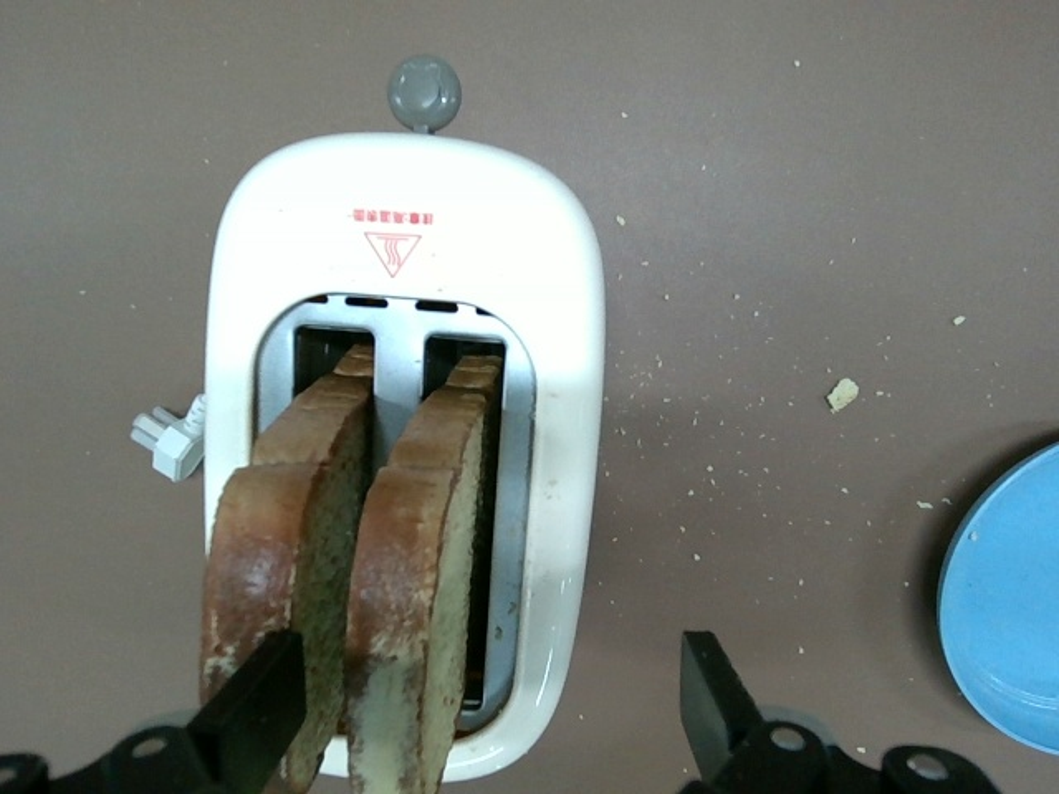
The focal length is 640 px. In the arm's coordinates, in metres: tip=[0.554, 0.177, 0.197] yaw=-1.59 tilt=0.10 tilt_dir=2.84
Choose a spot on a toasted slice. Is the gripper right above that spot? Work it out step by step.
Toasted slice: at (288, 508)
Where the gripper would land: (507, 565)
Offset right in the picture ≈ -0.046 m
Offset up in the picture ≈ 0.042 m
Picture right, in the arm's axes = (cos(yaw), sin(yaw)) = (cos(-1.59), sin(-1.59)) = (-0.019, -1.000)
Picture up, in the arm's axes = (-sin(yaw), cos(yaw)) = (1.000, -0.019)
Move = offset right * picture right + offset up * picture up = -0.046 * (-0.019, -1.000) + 0.042 * (1.000, -0.019) = (0.043, 0.045) m
Goal = tip + move = (0.554, 0.177) + (0.043, 0.045) = (0.597, 0.222) m
Length of the move = sqrt(0.043^2 + 0.045^2) = 0.062 m
Lined up (within 0.02 m)? 0.062 >= 0.02, so no
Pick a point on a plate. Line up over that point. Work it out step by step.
Plate: at (998, 594)
Where the gripper would land: (507, 565)
Offset right in the picture ≈ 0.275 m
Offset up in the picture ≈ -0.095 m
Picture right, in the arm's axes = (cos(yaw), sin(yaw)) = (cos(-1.59), sin(-1.59)) = (-0.019, -1.000)
Picture up, in the arm's axes = (-sin(yaw), cos(yaw)) = (1.000, -0.019)
Move = offset right * picture right + offset up * picture up = 0.275 * (-0.019, -1.000) + (-0.095) * (1.000, -0.019) = (-0.100, -0.273) m
Goal = tip + move = (0.554, 0.177) + (-0.100, -0.273) = (0.454, -0.096) m
Length of the move = sqrt((-0.100)^2 + (-0.273)^2) = 0.291 m
Lined up before the move (within 0.02 m)? 0.291 >= 0.02, so no
